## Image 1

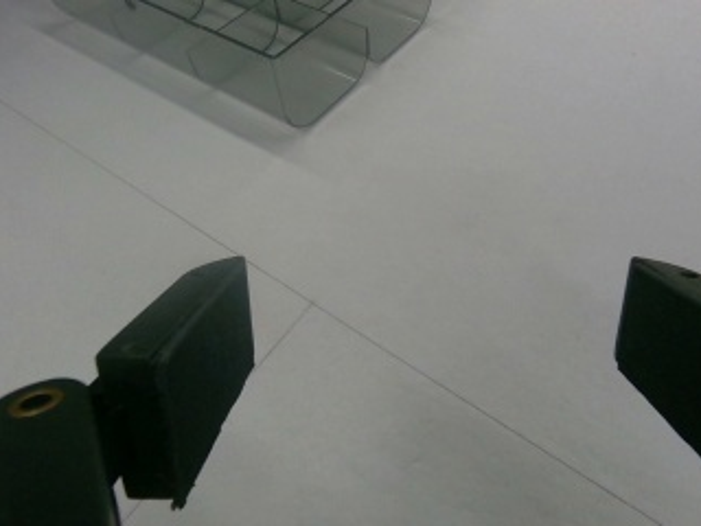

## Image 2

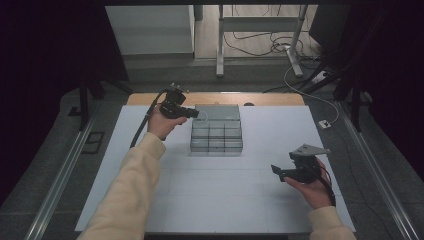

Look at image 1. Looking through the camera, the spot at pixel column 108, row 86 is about 0.262 m away.
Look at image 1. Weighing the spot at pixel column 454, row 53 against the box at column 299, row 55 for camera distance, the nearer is the box at column 299, row 55.
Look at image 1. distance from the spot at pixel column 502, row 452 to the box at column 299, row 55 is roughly 0.173 m
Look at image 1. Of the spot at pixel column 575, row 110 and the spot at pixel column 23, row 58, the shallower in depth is the spot at pixel column 575, row 110.
